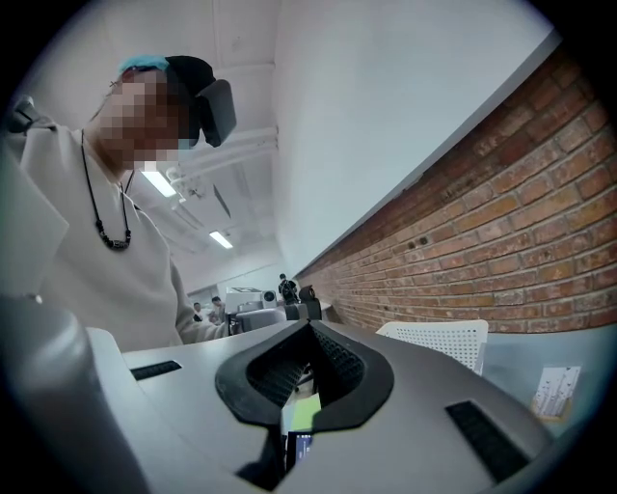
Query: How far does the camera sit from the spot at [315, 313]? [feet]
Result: 4.8 feet
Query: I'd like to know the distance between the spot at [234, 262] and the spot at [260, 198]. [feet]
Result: 8.4 feet
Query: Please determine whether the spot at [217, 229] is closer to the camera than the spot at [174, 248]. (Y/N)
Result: Y
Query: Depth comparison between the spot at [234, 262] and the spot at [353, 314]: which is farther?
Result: the spot at [234, 262]
